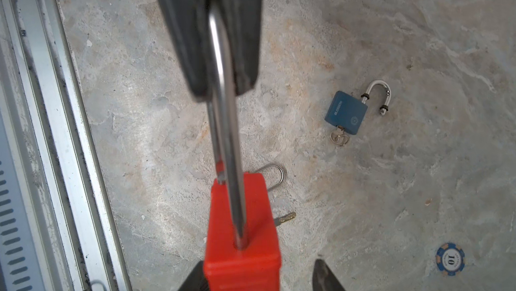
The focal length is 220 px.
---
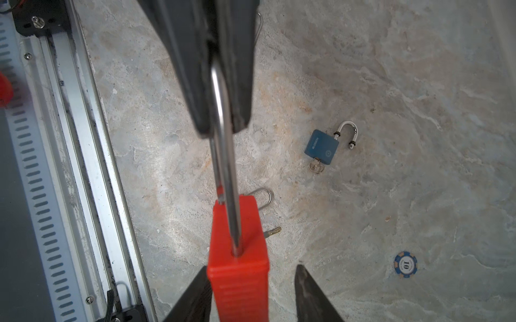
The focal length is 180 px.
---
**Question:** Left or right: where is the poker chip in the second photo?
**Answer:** Right.

